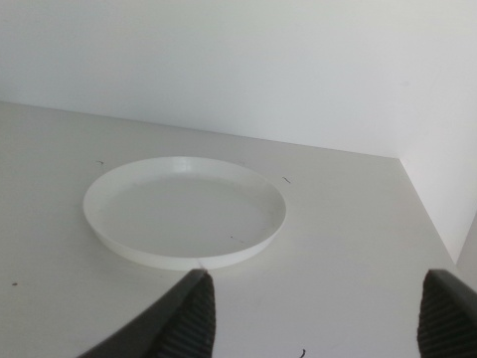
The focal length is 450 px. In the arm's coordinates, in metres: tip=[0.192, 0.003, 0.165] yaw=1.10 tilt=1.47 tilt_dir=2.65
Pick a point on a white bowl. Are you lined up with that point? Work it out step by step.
White bowl: pixel (186, 210)
Where the gripper would land if lowered vertically: below the image
Offset right in the image ≈ -0.093 m
Offset up in the image ≈ 0.296 m
Image right, in the arm's axes = (cos(yaw), sin(yaw)) = (cos(1.10), sin(1.10)) = (0.454, 0.891)
Image up, in the arm's axes = (-sin(yaw), cos(yaw)) = (-0.891, 0.454)
Move = offset right * image right + offset up * image up = -0.093 * (0.454, 0.891) + 0.296 * (-0.891, 0.454) = (-0.306, 0.052) m
Target = tip + move = (0.192, 0.003) + (-0.306, 0.052) = (-0.114, 0.055) m
Distance to move = sqrt((-0.306)^2 + 0.052^2) = 0.310 m
Lined up (within 0.02 m)? 0.310 >= 0.02, so no
